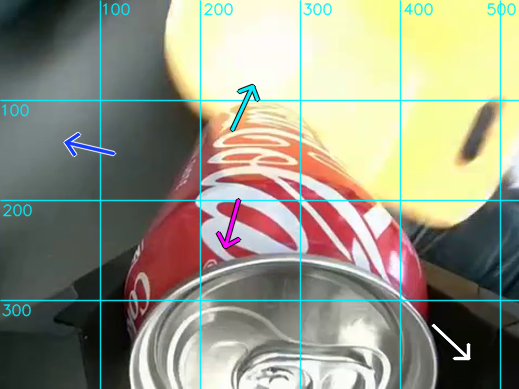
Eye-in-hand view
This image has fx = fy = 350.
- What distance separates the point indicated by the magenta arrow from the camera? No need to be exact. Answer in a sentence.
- The range from the camera to the point indicated by the magenta arrow is 6 centimeters.
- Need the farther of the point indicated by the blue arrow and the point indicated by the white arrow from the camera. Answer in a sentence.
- Looking at the point indicated by the blue arrow and the point indicated by the white arrow, the one further back is the point indicated by the blue arrow.
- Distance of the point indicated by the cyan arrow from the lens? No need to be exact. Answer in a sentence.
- The camera is separated from the point indicated by the cyan arrow by 32 centimeters.
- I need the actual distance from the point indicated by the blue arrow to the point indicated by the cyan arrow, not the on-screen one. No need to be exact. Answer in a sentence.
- The real-world distance between the point indicated by the blue arrow and the point indicated by the cyan arrow is approximately 17 centimeters.
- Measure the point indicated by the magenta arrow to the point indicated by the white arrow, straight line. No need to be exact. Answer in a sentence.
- The 3D distance between the point indicated by the magenta arrow and the point indicated by the white arrow comes to 5 centimeters.
